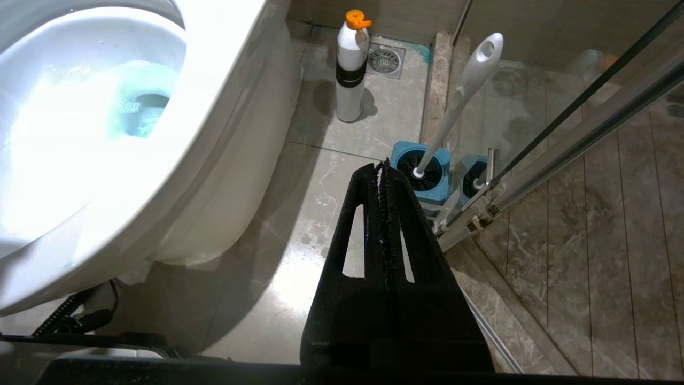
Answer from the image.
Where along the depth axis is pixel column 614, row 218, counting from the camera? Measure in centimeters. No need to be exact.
73 cm
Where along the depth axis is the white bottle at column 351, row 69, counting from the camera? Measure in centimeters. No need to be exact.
64 cm
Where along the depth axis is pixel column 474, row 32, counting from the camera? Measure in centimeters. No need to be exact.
77 cm
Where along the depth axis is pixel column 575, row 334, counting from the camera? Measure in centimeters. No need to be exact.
63 cm
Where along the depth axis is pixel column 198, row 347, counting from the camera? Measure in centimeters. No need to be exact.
62 cm
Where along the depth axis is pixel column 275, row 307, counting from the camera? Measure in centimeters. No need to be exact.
65 cm
